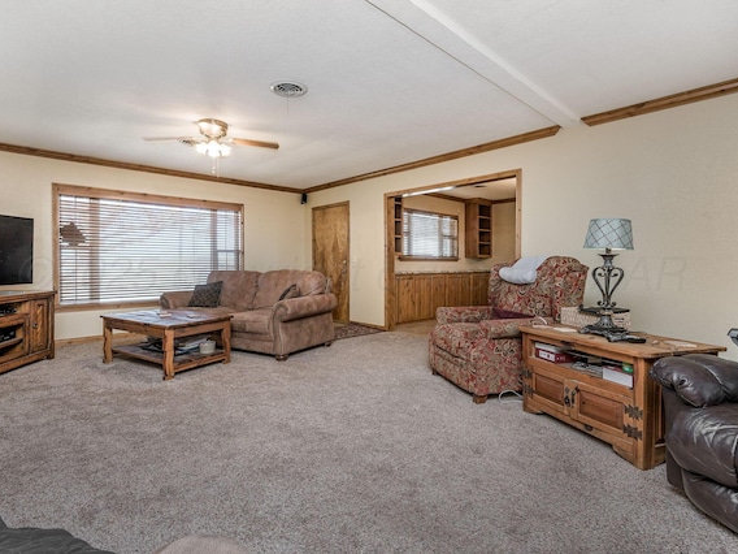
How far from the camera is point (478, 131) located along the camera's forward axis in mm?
4228

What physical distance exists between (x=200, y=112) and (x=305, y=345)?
2623mm

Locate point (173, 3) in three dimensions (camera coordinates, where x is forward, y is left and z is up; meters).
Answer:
(2.03, 1.04, 1.45)

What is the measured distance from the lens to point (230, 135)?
414 cm

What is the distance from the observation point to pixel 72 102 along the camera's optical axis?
3.24 meters

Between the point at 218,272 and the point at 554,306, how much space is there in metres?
4.42

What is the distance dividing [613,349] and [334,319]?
5124 mm

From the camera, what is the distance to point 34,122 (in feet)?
12.2

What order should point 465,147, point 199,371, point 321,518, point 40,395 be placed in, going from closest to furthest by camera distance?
point 321,518 < point 40,395 < point 199,371 < point 465,147

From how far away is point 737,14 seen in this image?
2288 mm

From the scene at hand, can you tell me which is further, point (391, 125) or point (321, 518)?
point (391, 125)

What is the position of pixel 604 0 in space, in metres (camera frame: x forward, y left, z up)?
(2.13, -1.25, 1.47)

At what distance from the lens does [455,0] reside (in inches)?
82.2

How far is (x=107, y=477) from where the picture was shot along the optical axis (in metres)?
1.87

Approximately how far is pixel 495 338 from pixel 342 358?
1867 millimetres

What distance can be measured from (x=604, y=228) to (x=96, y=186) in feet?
18.9

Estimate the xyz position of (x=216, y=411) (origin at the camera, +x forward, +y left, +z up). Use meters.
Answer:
(2.73, 1.09, -0.95)

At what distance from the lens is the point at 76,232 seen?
16.1 ft

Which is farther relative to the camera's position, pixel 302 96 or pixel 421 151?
pixel 421 151

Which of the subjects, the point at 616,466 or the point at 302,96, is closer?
the point at 616,466

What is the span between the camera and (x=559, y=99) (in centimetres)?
344

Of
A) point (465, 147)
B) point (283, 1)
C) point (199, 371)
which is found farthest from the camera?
point (465, 147)

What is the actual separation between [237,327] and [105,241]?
2.46 meters
